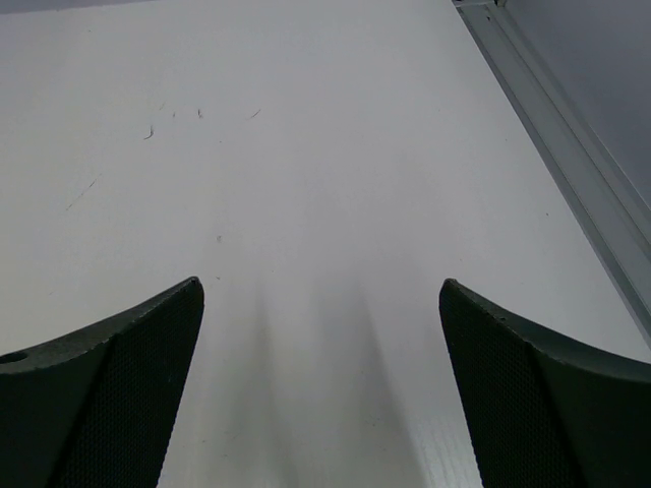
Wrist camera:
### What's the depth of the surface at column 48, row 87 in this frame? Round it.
0.35 meters

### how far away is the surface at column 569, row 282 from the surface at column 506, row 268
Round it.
0.04 meters

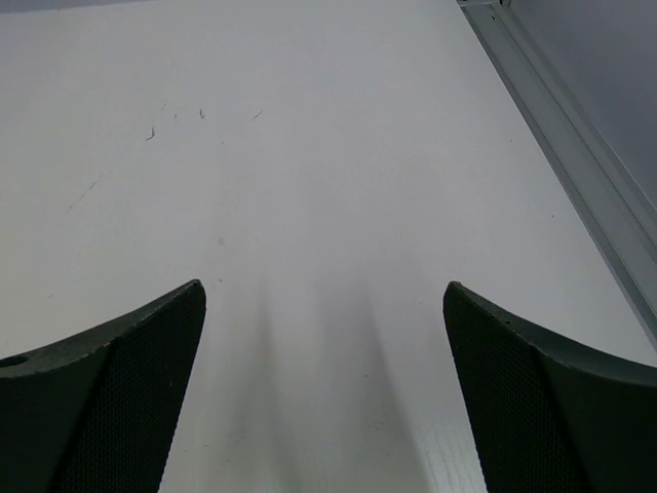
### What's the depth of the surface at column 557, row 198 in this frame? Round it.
0.29 meters

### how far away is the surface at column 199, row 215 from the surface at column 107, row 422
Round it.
0.20 meters

